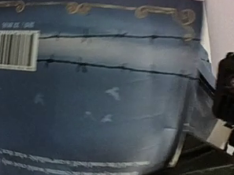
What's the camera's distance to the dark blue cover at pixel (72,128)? about 0.136 meters
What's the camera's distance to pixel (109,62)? about 0.138 meters
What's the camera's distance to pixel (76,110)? about 0.136 meters
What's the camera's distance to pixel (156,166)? about 0.157 meters
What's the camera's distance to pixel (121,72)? about 0.140 meters
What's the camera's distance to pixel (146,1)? about 0.137 meters
